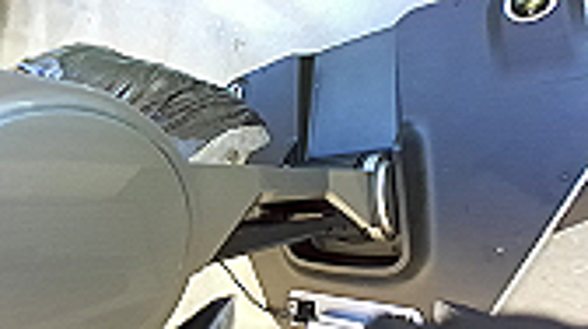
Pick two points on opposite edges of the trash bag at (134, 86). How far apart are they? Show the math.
Actual span ≈ 26.4 cm
Edges: (62, 49), (255, 147)
Span in the image = √((255 − 62)² + (147 − 49)²) = 216 px
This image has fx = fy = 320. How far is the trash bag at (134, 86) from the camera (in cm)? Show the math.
Depth = focal length × actual span / span in the image = 320 × 26.4 / 216 = 39.1 cm
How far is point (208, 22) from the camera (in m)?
1.16
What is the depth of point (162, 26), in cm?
132.9
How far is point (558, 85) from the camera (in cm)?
36.8
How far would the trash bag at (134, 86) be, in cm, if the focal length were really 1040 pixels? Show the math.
Depth = focal length × actual span / span in the image = 1040 × 26.4 / 216 = 127.1 cm
